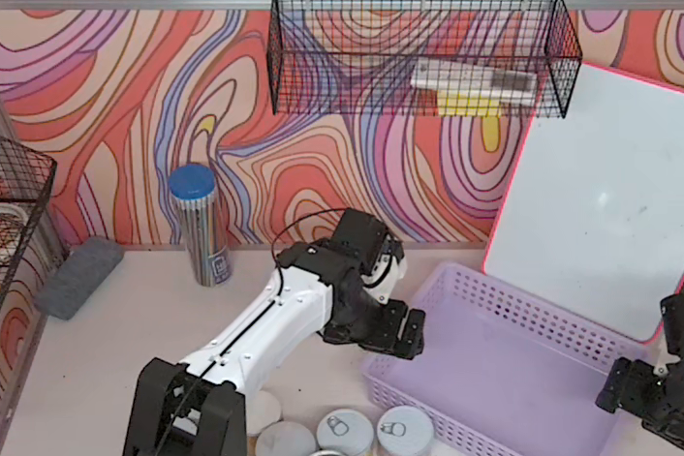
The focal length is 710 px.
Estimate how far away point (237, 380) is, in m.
0.594
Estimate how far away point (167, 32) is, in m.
0.969
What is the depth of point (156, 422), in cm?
58.9
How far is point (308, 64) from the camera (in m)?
1.016
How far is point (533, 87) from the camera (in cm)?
88.1
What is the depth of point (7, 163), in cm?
86.7
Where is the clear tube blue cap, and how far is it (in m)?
(194, 192), 1.030 m
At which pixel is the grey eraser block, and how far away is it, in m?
(75, 283), 1.150 m
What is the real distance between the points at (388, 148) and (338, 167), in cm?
8.7
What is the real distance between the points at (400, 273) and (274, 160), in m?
0.335
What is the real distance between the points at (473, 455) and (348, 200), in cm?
48.5
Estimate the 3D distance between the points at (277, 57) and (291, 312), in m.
0.435
